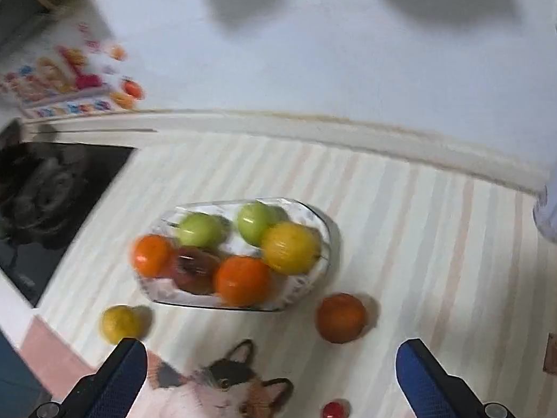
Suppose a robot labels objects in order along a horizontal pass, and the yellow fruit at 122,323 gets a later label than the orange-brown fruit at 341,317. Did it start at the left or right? Right.
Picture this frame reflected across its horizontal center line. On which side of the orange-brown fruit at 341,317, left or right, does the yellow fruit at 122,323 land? Left.
